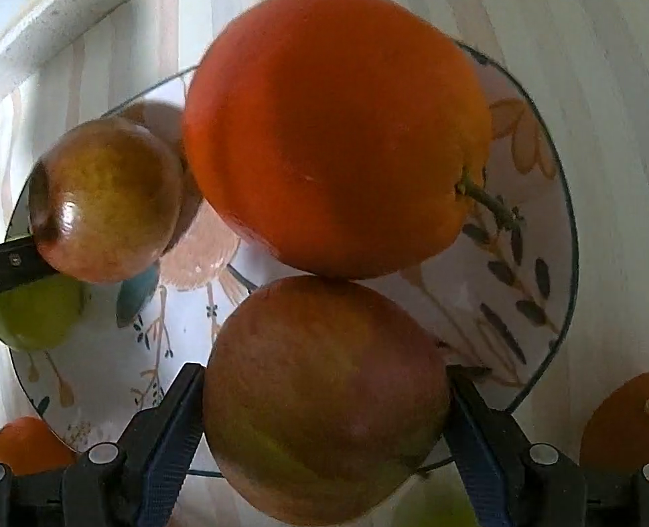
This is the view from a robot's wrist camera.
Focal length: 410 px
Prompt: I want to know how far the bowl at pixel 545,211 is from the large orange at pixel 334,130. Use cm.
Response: Just about 7.2 cm.

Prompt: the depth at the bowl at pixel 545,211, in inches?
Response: It's about 4.3 in away.

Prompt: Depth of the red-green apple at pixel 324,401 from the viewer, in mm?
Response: I'd estimate 83 mm.

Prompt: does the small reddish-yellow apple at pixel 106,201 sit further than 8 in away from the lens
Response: nope

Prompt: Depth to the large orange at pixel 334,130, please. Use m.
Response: It's roughly 0.074 m from the lens.

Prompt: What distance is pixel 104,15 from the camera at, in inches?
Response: Somewhere near 8.0 in.

